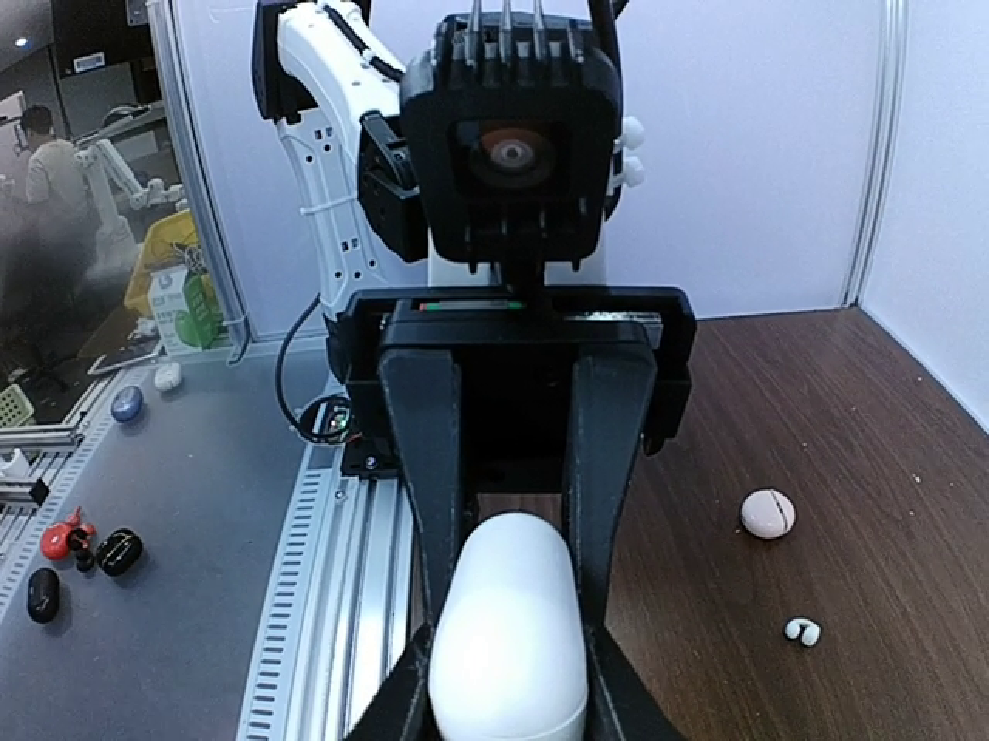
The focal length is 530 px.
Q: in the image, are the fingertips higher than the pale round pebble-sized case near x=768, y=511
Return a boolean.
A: False
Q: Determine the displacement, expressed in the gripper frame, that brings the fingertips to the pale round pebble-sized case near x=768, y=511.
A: Right 23.4cm / down 19.6cm / forward 26.5cm
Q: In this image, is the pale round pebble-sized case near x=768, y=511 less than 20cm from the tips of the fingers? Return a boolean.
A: False
